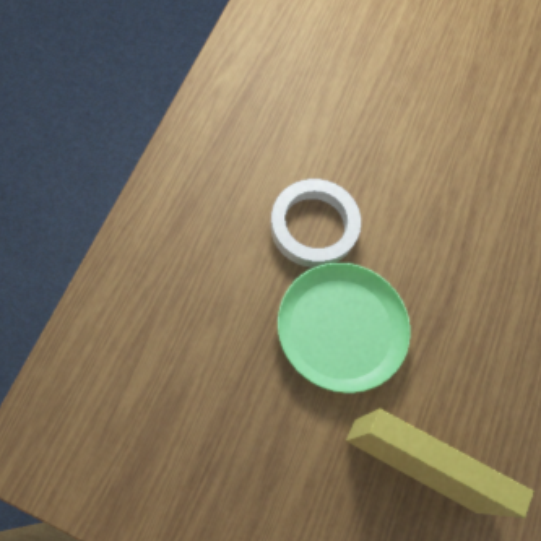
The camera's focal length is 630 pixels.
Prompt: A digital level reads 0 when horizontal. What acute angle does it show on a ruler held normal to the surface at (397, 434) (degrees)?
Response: 89

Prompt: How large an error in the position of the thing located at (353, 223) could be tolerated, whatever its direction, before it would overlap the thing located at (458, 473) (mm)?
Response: 179

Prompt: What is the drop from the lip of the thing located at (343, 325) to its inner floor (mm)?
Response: 17

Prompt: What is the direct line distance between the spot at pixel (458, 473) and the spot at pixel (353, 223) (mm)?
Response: 300

